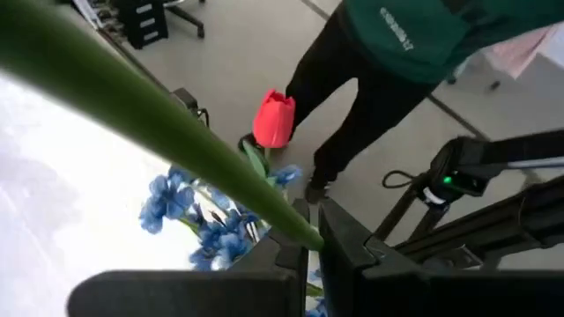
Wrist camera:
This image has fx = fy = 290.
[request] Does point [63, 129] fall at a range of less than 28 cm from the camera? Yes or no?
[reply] no
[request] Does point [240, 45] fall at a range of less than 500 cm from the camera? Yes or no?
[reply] yes
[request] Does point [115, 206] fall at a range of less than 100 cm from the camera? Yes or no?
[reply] yes
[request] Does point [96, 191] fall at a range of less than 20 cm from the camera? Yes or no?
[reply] no
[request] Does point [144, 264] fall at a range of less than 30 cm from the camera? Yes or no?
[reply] no
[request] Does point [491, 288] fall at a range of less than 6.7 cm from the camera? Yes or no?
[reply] yes
